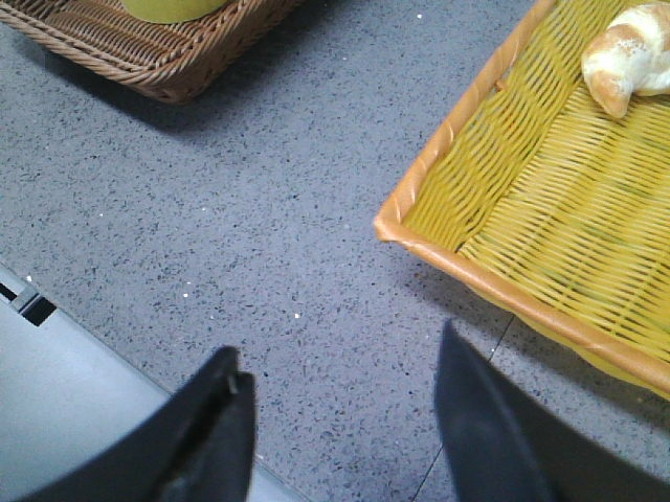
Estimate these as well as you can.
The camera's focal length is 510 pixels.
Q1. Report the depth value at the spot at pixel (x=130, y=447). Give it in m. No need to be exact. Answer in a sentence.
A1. The camera is separated from the spot at pixel (x=130, y=447) by 0.08 meters.

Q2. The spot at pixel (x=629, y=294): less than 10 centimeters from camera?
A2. Nope

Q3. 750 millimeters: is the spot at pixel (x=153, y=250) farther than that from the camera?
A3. Nope

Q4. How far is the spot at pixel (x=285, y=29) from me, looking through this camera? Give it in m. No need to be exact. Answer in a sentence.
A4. The spot at pixel (x=285, y=29) appears at a camera distance of 0.46 meters.

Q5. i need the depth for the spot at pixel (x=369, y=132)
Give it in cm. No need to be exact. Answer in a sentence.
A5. The spot at pixel (x=369, y=132) is at a depth of 39 centimeters.

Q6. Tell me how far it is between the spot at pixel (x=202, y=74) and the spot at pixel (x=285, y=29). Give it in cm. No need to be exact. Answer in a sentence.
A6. Going straight from the spot at pixel (x=202, y=74) to the spot at pixel (x=285, y=29) covers 11 centimeters.

